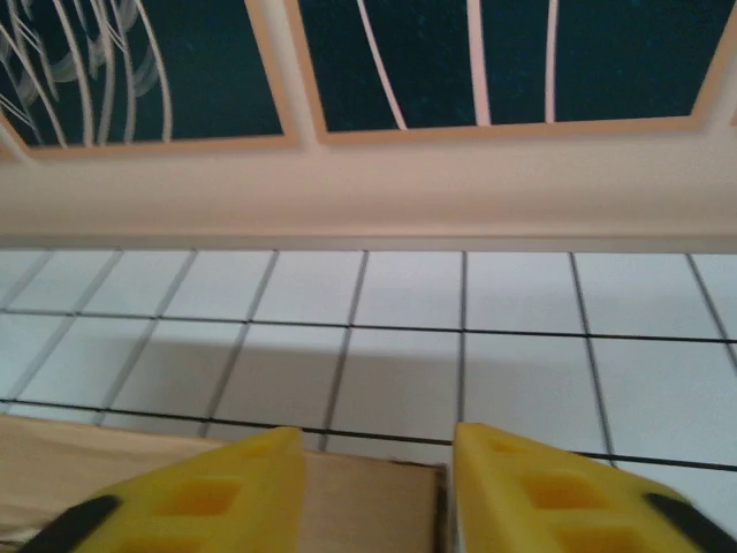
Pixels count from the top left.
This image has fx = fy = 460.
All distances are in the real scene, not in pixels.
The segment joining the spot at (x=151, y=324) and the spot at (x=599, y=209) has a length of 45.3 cm.
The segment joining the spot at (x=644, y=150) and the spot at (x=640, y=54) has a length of 8.4 cm.
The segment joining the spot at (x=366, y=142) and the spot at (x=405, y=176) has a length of 5.2 cm.
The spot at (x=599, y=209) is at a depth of 43.8 cm.
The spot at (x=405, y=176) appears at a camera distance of 44.8 cm.
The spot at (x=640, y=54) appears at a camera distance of 33.8 cm.
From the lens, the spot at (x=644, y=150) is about 39.0 cm away.
